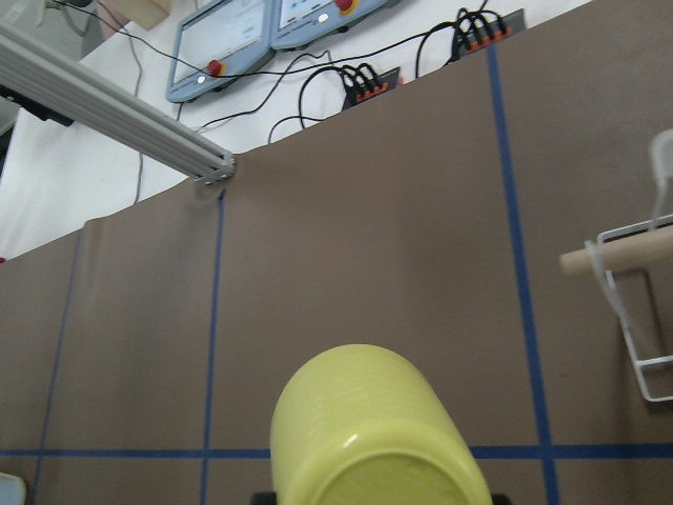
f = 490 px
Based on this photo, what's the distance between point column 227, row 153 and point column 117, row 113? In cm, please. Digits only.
15.9
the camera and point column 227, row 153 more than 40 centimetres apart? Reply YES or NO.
YES
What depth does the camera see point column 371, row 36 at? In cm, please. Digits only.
77.0
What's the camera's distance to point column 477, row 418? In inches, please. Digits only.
16.5
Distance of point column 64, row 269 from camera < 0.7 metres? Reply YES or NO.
NO
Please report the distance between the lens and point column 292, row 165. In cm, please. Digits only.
64.1
